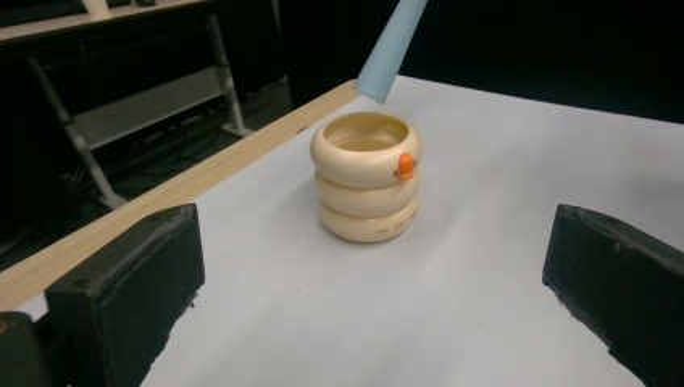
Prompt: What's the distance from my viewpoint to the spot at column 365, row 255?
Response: The depth is 32.9 cm.

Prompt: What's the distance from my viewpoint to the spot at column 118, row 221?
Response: The depth is 42.1 cm.

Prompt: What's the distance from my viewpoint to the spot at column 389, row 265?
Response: The depth is 31.8 cm.

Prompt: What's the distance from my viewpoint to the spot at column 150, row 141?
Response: The depth is 200.3 cm.

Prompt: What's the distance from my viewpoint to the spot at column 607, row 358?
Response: The depth is 24.1 cm.

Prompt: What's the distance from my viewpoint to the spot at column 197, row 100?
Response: The depth is 180.2 cm.

